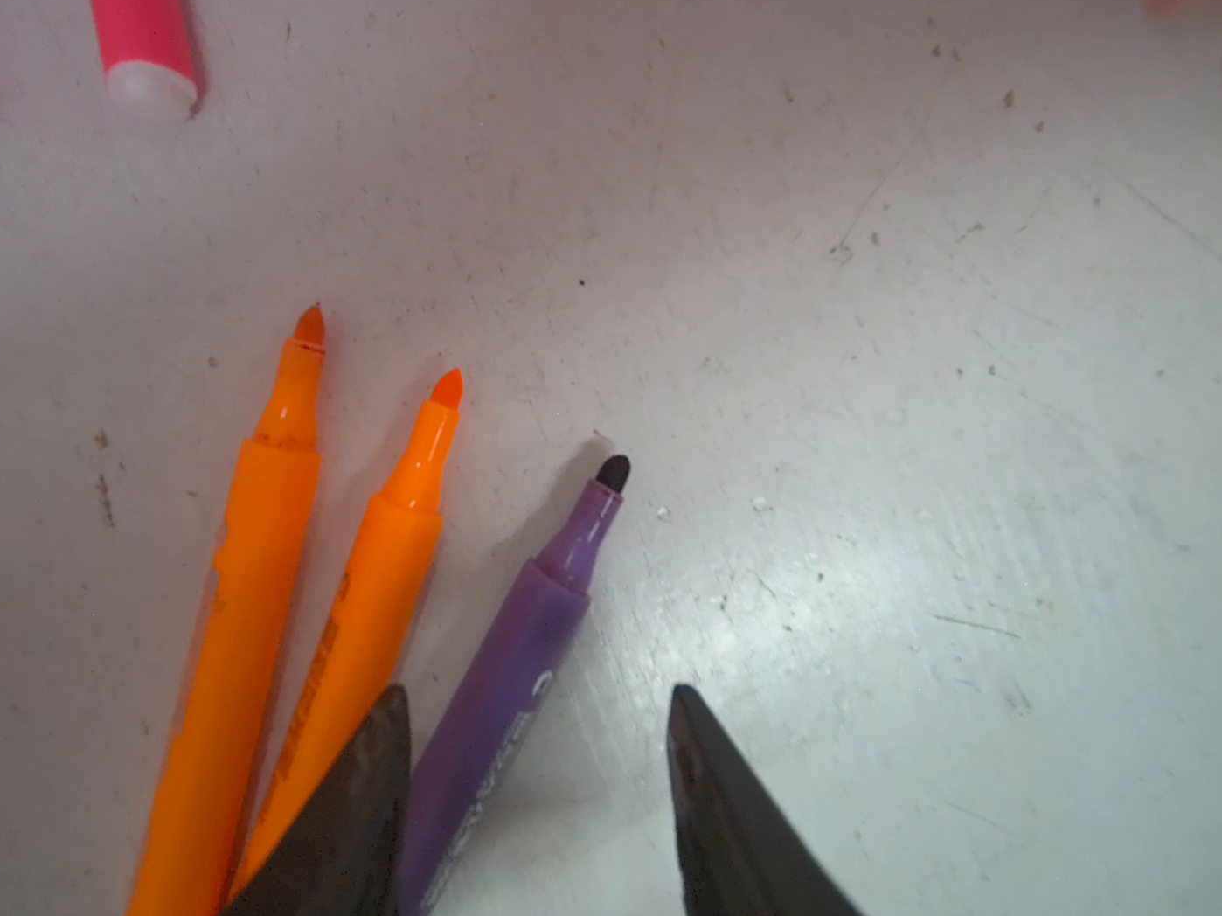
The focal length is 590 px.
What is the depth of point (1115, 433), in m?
0.132
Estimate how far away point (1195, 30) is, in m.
0.141
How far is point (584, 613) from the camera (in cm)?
11.4
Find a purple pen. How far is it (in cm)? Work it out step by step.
Position in the image: (510, 675)
Endpoints: (468, 667), (540, 705)
Apparent size = sqrt((540 - 468)^2 + (705 - 667)^2) = 81 px
Real size: about 1.5 cm
Distance = focal length * real size / apparent size = 590 * 1.5 / 81 = 10.9 cm
